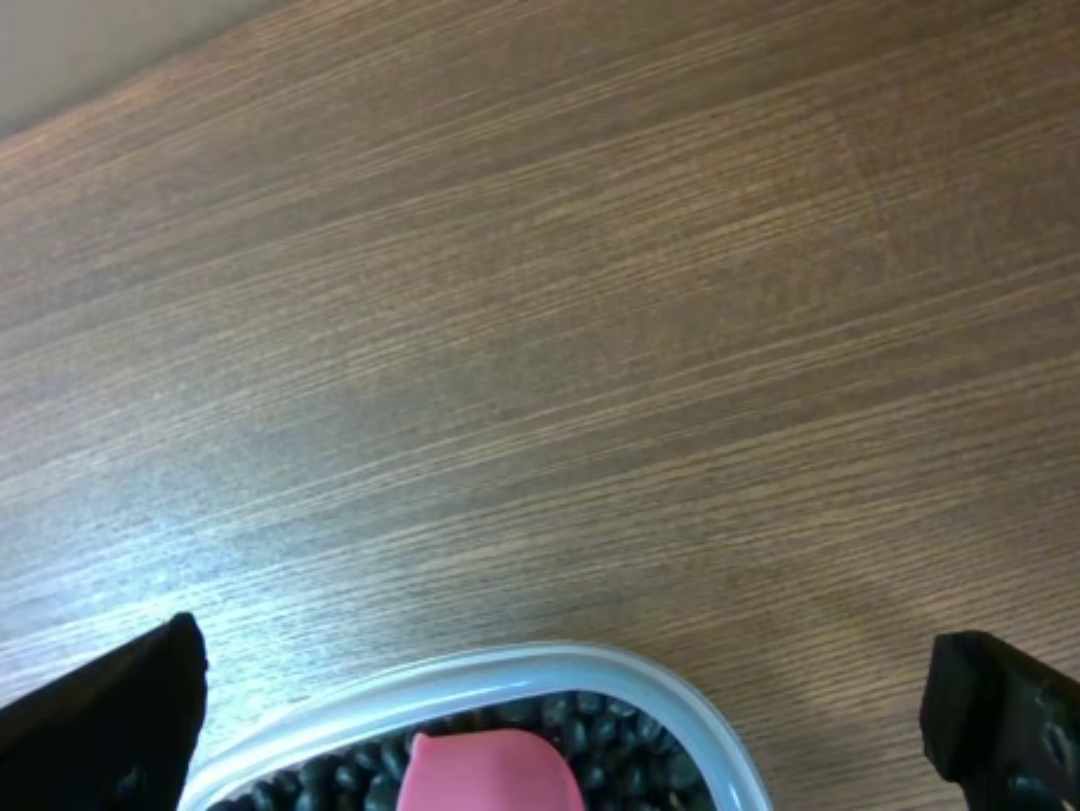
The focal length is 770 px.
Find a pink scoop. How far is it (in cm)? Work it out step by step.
Location: (486, 772)
Opposite edges: (409, 769), (569, 769)
Span in the image = 569 − 409 = 160 px
Real span ≈ 4.0 cm
Distance = focal length × real span / span in the image = 770 × 4.0 / 160 = 19.2 cm
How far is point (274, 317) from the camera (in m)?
0.303
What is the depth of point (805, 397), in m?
0.248
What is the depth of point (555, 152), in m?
0.290
